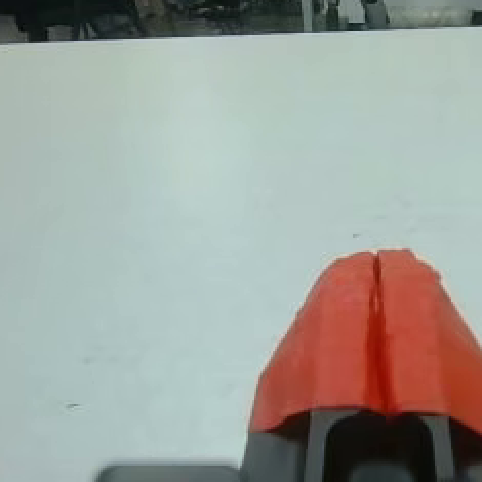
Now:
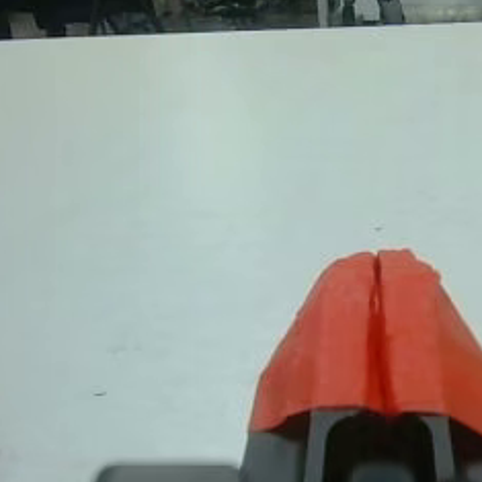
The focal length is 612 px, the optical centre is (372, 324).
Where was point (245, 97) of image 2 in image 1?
[226, 100]
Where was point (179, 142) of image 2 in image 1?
[159, 146]
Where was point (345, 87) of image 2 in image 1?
[327, 90]
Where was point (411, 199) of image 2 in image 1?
[393, 203]
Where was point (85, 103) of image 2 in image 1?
[64, 107]
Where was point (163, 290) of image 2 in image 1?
[141, 296]
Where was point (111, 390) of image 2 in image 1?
[88, 399]
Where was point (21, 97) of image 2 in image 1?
out of view
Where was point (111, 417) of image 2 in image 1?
[87, 427]
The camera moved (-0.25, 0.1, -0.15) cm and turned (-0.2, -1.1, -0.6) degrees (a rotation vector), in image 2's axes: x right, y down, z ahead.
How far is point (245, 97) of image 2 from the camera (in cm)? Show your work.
In image 1: (226, 100)
Lens distortion: small
Corrected for the turn = (226, 100) rotated by (0.2, 1.1, 0.6) degrees = (241, 97)
Disparity in x = 241 - 245 = -4 px, too small to triangulate
Estimated depth ≈ 47.0 cm
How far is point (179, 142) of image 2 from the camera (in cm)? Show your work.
In image 1: (159, 146)
Lens distortion: small
Corrected for the turn = (159, 146) rotated by (0.2, 1.1, 0.6) degrees = (174, 143)
Disparity in x = 174 - 179 = -5 px, too small to triangulate
Estimated depth ≈ 39.2 cm
